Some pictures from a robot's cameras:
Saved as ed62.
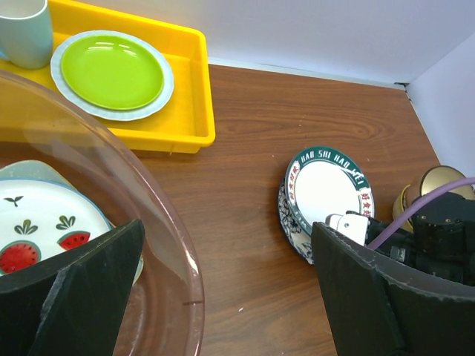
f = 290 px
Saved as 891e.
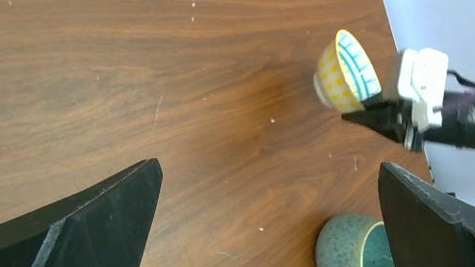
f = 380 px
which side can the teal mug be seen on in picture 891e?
Right
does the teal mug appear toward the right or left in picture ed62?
Left
